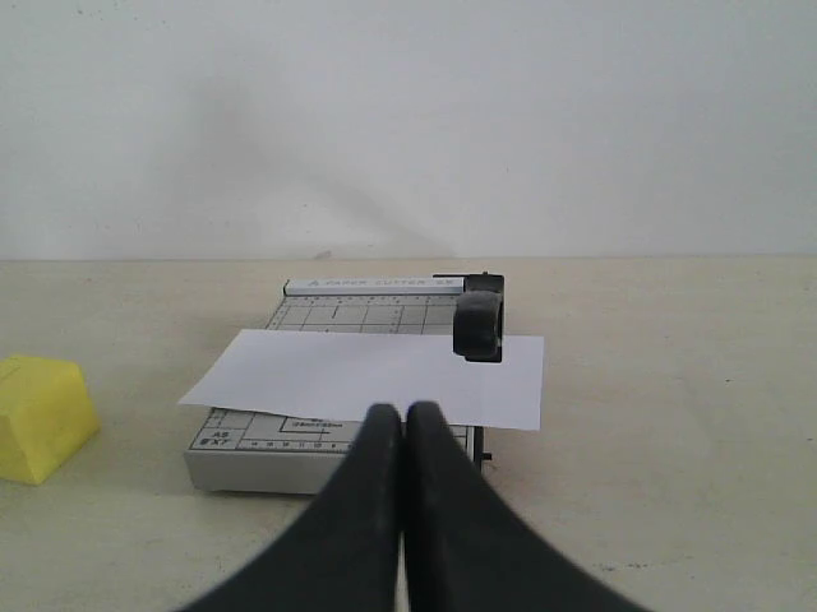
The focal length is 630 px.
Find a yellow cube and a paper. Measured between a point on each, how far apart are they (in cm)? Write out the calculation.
Yellow cube: at (46, 408), depth ~ 43.0 cm
Paper: at (308, 375), depth ~ 45.4 cm
Gap in the image plane ~ 17.4 cm
Depth gap = 45.4 - 43.0 = 2.4 cm
Total distance = sqrt(gap in the image plane**2 + depth gap**2) = sqrt(17.4**2 + 2.4**2) = 17.6 cm
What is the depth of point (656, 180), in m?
0.64
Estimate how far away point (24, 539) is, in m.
0.39
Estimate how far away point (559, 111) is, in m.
0.62
